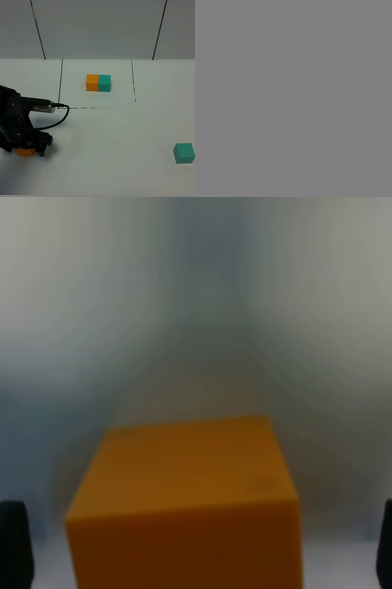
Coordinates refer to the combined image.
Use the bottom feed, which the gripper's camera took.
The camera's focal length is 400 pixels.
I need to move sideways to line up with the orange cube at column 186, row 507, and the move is 0.8 cm to the left.
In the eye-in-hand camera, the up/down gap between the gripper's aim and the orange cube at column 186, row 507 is 1.7 cm up.
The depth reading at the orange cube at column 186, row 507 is 7.9 cm.
